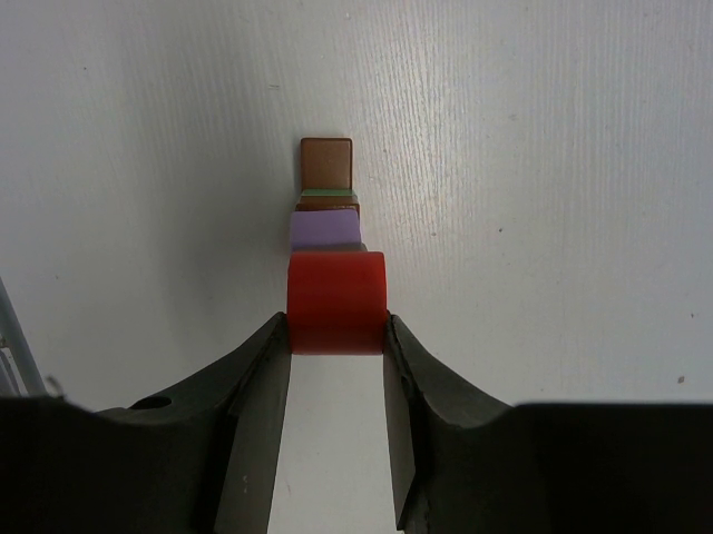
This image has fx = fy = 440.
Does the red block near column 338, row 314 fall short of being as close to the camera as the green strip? no
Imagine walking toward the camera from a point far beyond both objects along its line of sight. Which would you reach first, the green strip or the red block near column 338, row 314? the green strip
